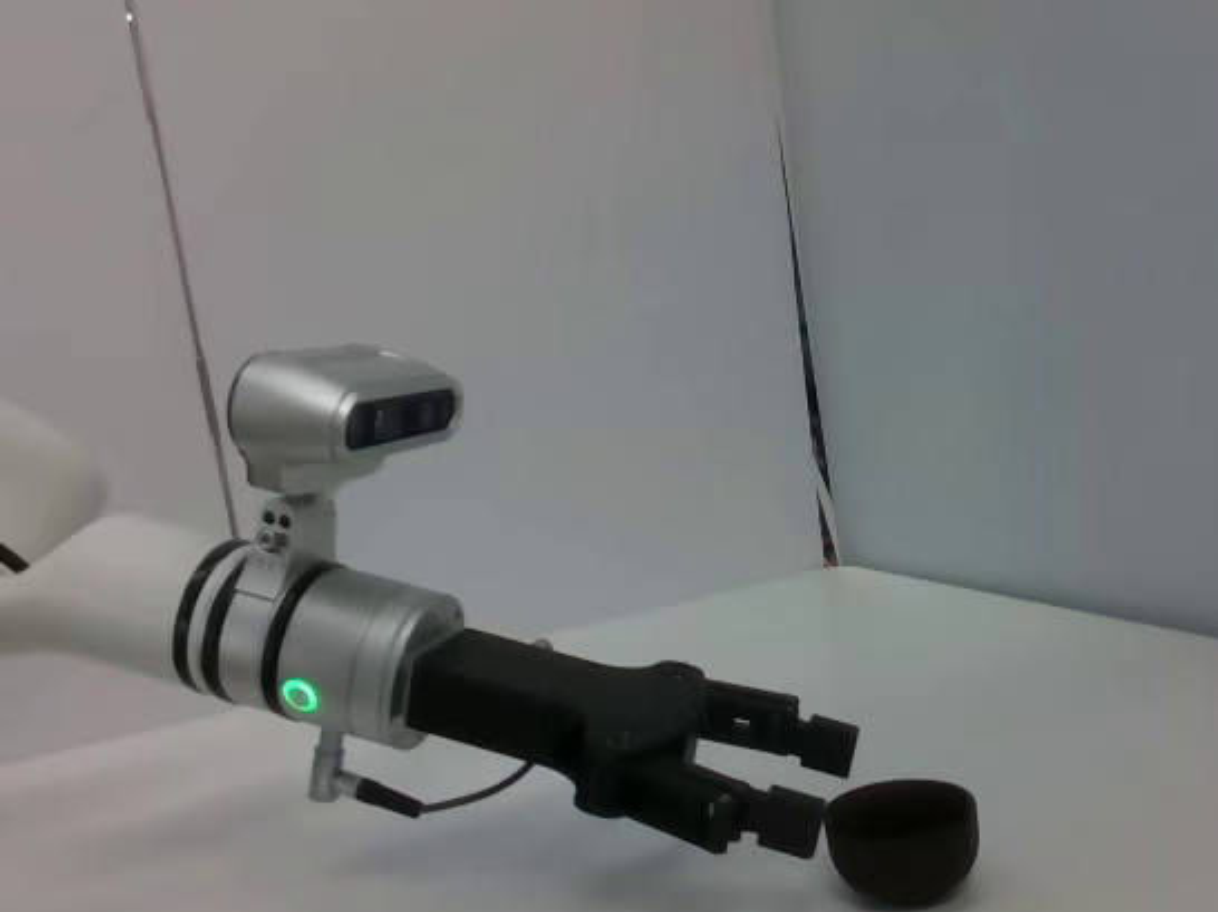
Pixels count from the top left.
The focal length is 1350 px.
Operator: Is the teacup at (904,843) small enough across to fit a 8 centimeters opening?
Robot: Yes.
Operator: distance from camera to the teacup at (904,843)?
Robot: 42.5 centimeters.
